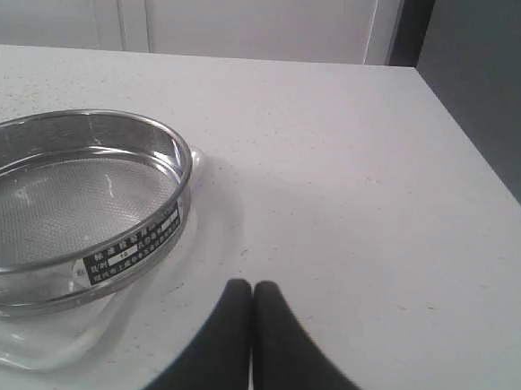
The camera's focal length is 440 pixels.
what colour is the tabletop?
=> White or very light grey
If we only count the gripper's forward direction, how far is the sieve at pixel (65,203) from the fingertips in mm?
=> about 259 millimeters
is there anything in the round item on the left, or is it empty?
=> It looks empty.
How far is the spot at pixel (47,346) beyond where the jaws currently end, along the gripper axis in mm?
=> about 128 millimeters
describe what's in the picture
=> A round metal sieve with a mesh bottom sits at the left of a pale tabletop, with dark gripper tips at the bottom edge and the rest of the table bare.
How far do you have to raise or lower the gripper, in its own frame, to point straight at the spot at pixel (47,346) in mm?
=> down 113 millimeters
